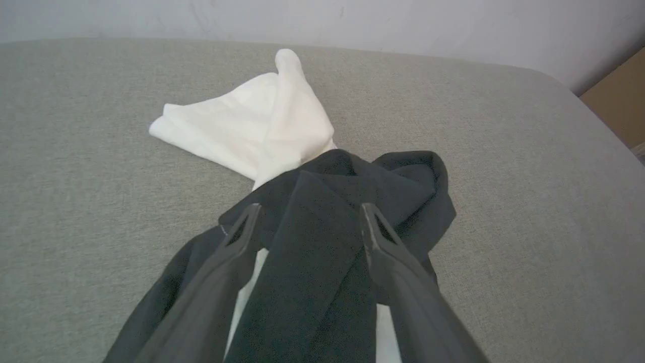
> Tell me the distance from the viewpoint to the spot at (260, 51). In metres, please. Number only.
0.34
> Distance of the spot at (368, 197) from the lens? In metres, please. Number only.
0.16
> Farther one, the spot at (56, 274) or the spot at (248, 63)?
spot at (248, 63)
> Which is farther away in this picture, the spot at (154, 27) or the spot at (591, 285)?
spot at (154, 27)
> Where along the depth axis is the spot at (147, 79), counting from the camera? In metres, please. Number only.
0.26
